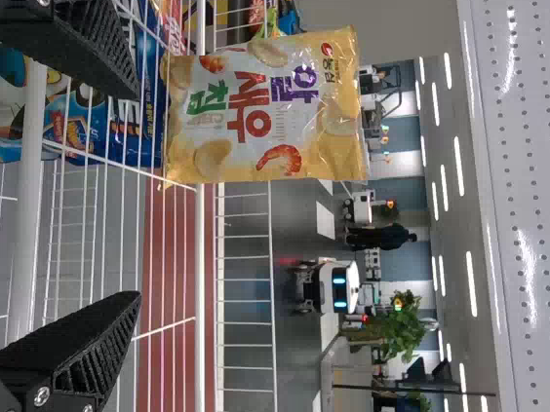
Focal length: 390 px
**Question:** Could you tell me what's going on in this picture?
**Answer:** A sideways view shows black gripper fingers near a white wire rack with colorful snack bags, with a robot, a person and a plant in a large room beyond.

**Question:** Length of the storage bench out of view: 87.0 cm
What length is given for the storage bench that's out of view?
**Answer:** 87.0 cm

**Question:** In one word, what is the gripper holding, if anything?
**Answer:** Nothing

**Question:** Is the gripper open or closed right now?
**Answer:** The gripper is open.

**Question:** which of the surface at (511, 103) and the surface at (188, 38) does the camera see from farther away
**Answer:** The surface at (188, 38).

